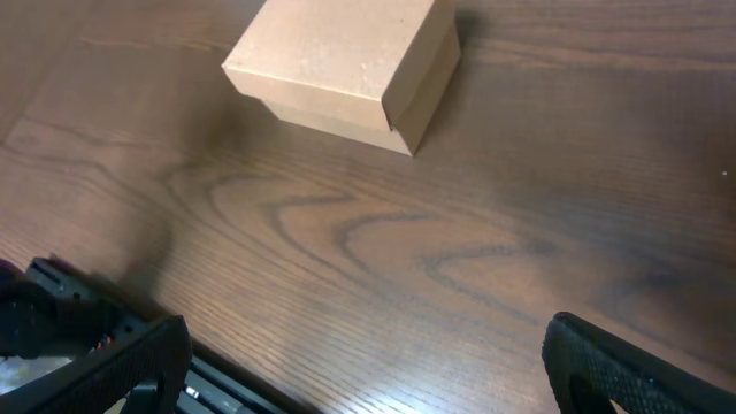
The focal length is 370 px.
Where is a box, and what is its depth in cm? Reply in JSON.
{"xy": [346, 62], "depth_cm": 32.6}
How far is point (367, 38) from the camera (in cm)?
32.8
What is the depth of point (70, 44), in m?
0.797
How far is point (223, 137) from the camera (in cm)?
50.6
